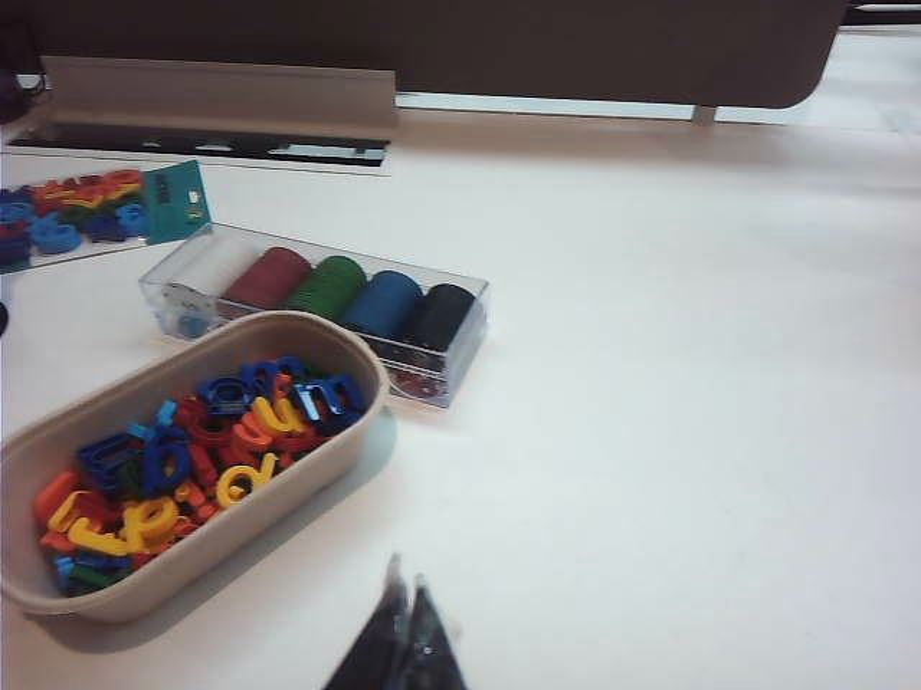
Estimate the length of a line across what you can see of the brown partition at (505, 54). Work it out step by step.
Real size ≈ 79.8 cm
Opposite edges: (46, 54), (828, 54)
Size in the image = 828 - 46 = 782 px
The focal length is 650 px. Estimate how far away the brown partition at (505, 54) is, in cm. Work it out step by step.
Depth = focal length · real size / size in the image = 650 · 79.8 / 782 = 66.3 cm
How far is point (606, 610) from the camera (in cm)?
29.4
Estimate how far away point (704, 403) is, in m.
0.39
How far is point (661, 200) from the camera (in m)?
0.57
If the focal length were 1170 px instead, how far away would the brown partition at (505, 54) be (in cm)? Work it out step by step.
Depth = focal length · real size / size in the image = 1170 · 79.8 / 782 = 119.4 cm
